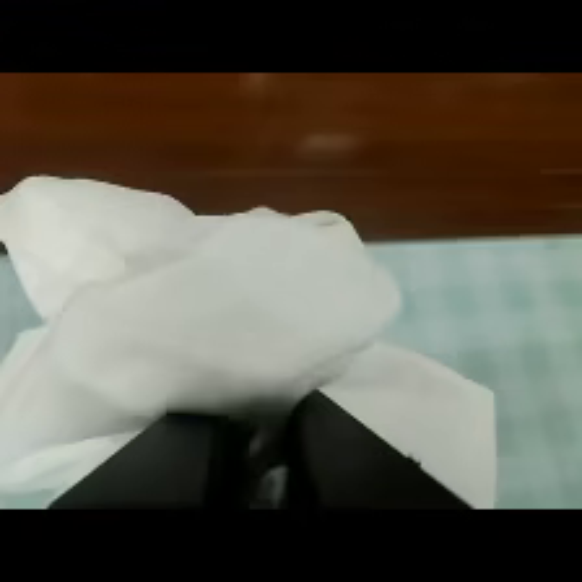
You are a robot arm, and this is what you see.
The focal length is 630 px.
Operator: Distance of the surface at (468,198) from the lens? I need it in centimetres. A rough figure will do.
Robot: 77 cm
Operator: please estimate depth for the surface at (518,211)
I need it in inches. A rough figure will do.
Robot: 31 in
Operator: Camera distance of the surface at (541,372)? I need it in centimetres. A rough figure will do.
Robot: 70 cm
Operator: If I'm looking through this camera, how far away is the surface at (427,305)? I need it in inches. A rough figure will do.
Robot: 28 in
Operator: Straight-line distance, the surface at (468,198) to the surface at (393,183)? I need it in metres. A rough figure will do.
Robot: 0.10 m
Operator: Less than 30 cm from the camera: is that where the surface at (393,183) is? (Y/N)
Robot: N
